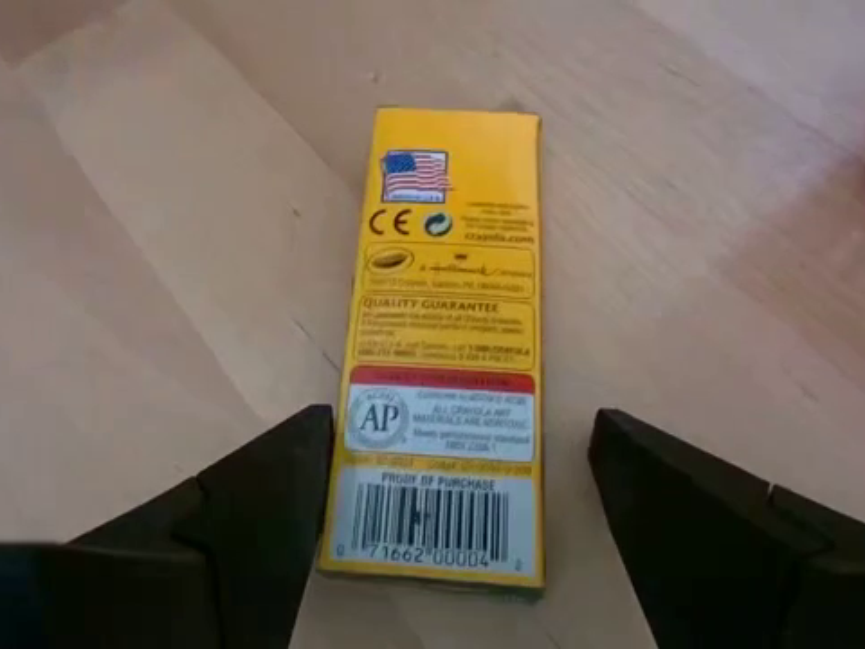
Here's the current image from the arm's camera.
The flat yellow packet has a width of 3.8 centimeters.
